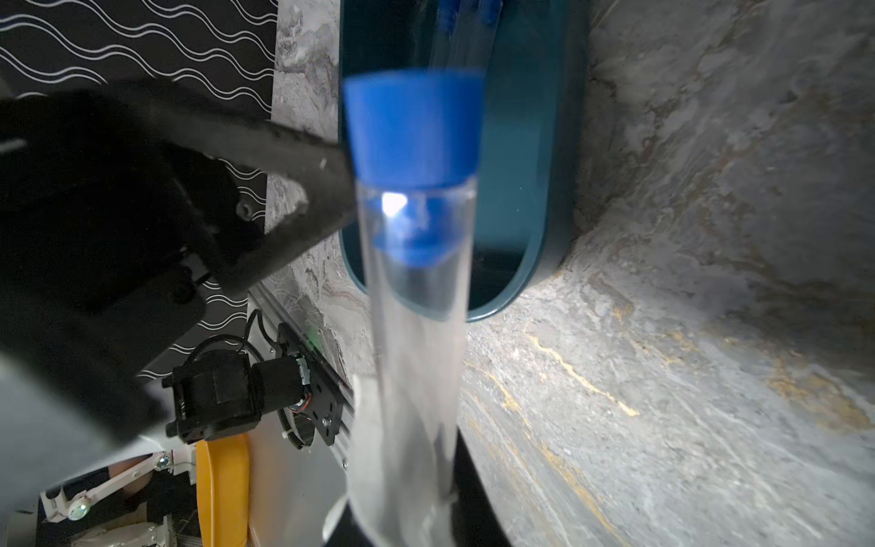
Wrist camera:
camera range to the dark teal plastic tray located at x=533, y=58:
18.5 centimeters.
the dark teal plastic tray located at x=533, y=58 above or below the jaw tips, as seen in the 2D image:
Above.
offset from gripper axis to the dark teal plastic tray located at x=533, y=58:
Right: 6.4 centimeters, up: 11.1 centimeters.
